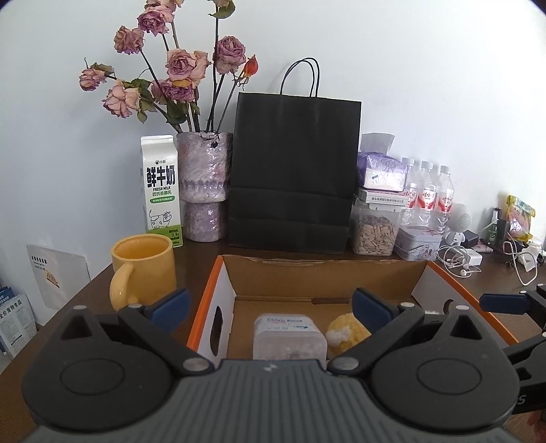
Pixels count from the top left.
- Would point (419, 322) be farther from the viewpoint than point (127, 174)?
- no
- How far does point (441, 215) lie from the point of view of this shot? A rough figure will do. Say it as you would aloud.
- fifty-seven centimetres
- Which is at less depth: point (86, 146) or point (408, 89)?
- point (408, 89)
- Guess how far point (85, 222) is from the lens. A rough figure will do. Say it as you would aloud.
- sixty-seven centimetres
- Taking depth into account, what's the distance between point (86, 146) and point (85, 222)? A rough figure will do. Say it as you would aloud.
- twenty-five centimetres
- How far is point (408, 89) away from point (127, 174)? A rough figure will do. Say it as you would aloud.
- seventy-nine centimetres
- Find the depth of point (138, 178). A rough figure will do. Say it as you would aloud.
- sixty-two centimetres
